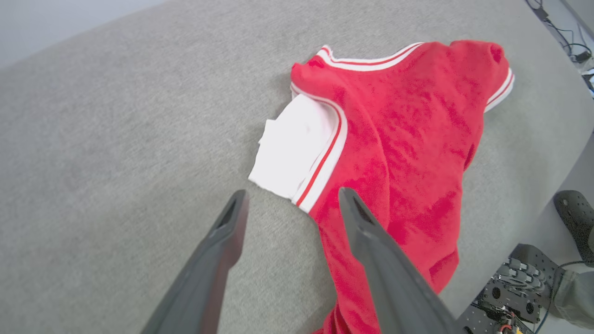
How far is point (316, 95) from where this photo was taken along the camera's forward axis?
0.219 metres

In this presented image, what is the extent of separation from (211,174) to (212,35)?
0.159 meters

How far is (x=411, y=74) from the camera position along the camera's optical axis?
0.247 meters

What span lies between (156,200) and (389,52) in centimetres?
31.0

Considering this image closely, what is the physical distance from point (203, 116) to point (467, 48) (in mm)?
286

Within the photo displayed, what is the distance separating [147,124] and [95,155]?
51 millimetres

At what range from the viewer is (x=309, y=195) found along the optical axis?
8.10 inches

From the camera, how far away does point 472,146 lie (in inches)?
9.04

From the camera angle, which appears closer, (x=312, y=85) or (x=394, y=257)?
(x=394, y=257)

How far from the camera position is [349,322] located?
0.169m

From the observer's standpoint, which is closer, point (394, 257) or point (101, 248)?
point (394, 257)

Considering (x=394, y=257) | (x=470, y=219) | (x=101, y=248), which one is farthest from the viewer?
(x=470, y=219)

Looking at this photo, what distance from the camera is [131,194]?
0.643 ft

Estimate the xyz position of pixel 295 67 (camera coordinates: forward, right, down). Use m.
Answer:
(0.225, 0.000, -0.093)

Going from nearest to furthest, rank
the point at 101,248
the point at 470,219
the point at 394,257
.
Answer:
1. the point at 394,257
2. the point at 101,248
3. the point at 470,219

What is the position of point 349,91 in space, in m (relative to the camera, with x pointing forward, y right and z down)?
(0.211, 0.051, -0.065)

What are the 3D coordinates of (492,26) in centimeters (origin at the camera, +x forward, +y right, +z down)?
(36.1, 33.1, -22.7)

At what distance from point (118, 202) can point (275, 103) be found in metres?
0.169

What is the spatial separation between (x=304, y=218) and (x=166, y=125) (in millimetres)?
158

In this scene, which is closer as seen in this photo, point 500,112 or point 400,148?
point 400,148

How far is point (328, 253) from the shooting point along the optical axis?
191 mm

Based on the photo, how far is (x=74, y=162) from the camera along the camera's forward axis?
0.196 m

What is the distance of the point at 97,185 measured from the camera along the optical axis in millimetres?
194
